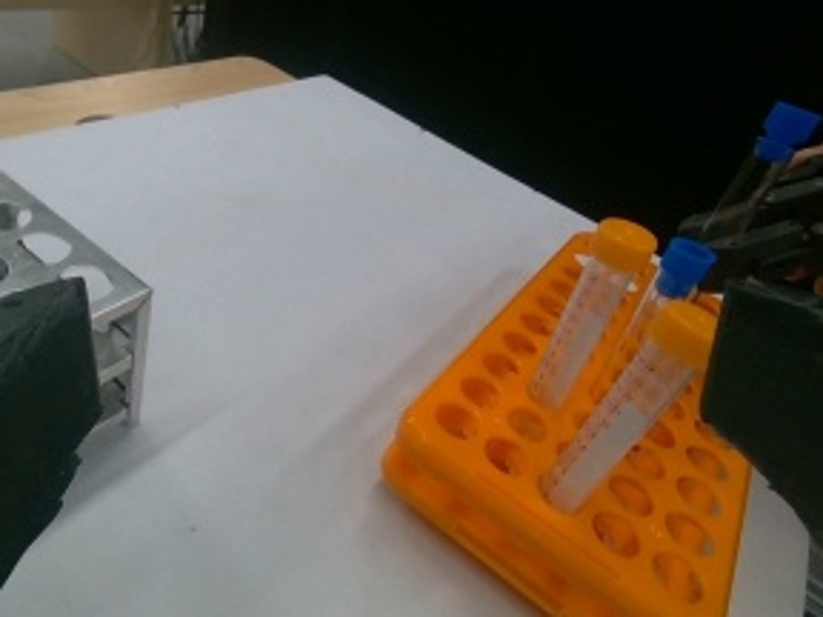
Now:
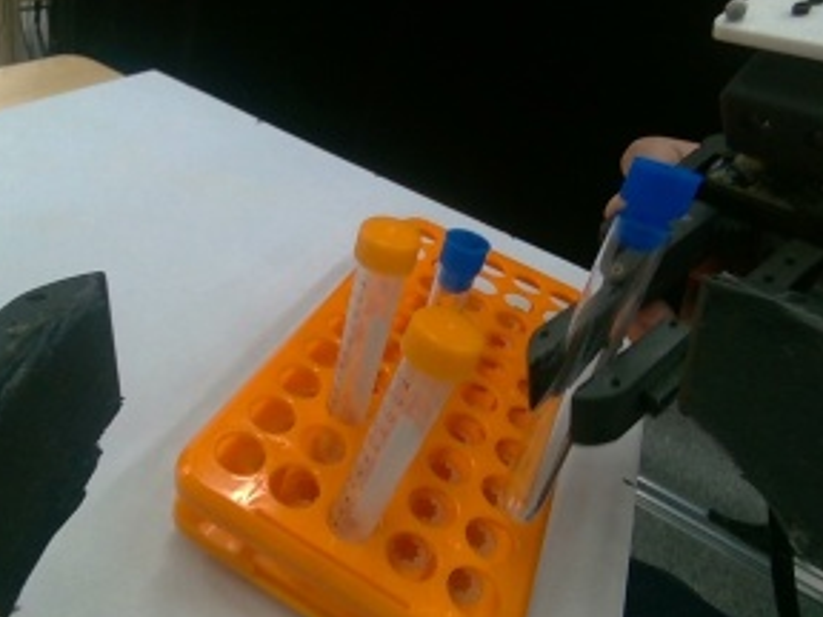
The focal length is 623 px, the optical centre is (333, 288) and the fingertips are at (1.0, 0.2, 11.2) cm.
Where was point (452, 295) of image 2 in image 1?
[666, 299]
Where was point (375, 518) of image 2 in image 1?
[584, 495]
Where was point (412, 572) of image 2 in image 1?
[614, 550]
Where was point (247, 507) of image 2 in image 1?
[466, 466]
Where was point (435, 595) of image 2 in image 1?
[641, 571]
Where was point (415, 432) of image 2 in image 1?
[639, 419]
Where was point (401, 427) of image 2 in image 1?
[624, 412]
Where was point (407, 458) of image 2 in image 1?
[627, 443]
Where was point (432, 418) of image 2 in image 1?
[660, 406]
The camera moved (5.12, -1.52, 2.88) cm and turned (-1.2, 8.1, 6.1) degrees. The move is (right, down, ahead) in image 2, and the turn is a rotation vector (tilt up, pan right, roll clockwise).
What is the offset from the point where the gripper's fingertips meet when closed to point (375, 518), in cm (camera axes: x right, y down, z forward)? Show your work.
In image 1: (584, 495)
Lens distortion: small
Corrected for the turn = (584, 495) rotated by (1.2, -8.1, -6.1) degrees = (504, 450)
Shift in x = 504 − 375 = 129 px
Pixels from centre = 504 − 333 = 171 px
Depth = (focal length × move right − pixels from centre × move ahead) / shift = (623 × 5.12 − 171 × 2.88) / 129 = (3189.76 − 492.48) / 129 = 2697.28 / 129 = 20.9 cm
Right of the camera = (x − centre x) × depth / focal length = (375 − 333) × 20.9 / 623 = 1.4 cm
Down from the camera = (y − centre y) × depth / focal length = (518 − 288) × 20.9 / 623 = 7.7 cm
Offset = (right, down, depth) − fingertips = (1.4, 7.7, 20.9) − (1.0, 0.2, 11.2) = (0.4, 7.5, 9.7) cm
Would the fingertips close on that exact spot? no
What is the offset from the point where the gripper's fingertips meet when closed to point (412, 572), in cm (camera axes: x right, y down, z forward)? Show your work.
In image 1: (614, 550)
Lens distortion: small
Corrected for the turn = (614, 550) rotated by (1.2, -8.1, -6.1) degrees = (536, 497)
Shift in x = 536 − 412 = 124 px
Pixels from centre = 536 − 333 = 203 px
Depth = (focal length × move right − pixels from centre × move ahead) / shift = (623 × 5.12 − 203 × 2.88) / 124 = (3189.76 − 584.64) / 124 = 2605.12 / 124 = 21.0 cm
Right of the camera = (x − centre x) × depth / focal length = (412 − 333) × 21.0 / 623 = 2.7 cm
Down from the camera = (y − centre y) × depth / focal length = (572 − 288) × 21.0 / 623 = 9.6 cm
Offset = (right, down, depth) − fingertips = (2.7, 9.6, 21.0) − (1.0, 0.2, 11.2) = (1.7, 9.4, 9.8) cm
Would the fingertips close on that exact spot? no
